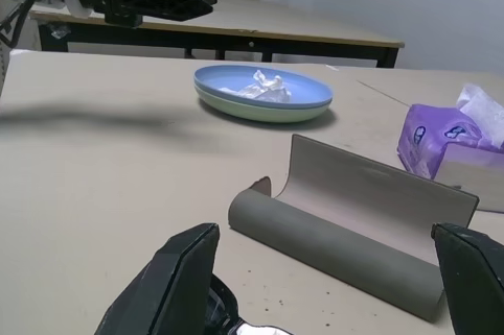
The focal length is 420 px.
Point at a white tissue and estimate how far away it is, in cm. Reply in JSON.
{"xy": [496, 120], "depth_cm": 36.5}
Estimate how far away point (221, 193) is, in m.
0.336
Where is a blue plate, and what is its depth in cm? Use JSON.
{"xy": [229, 73], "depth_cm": 61.1}
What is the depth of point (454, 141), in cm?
35.8
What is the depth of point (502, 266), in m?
0.094
